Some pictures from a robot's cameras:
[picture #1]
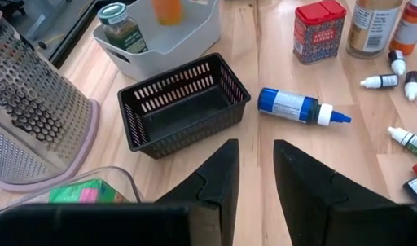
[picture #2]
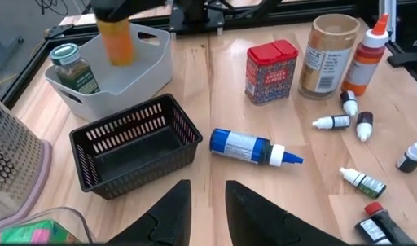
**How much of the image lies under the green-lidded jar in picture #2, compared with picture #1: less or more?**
less

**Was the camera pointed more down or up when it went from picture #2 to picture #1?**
down

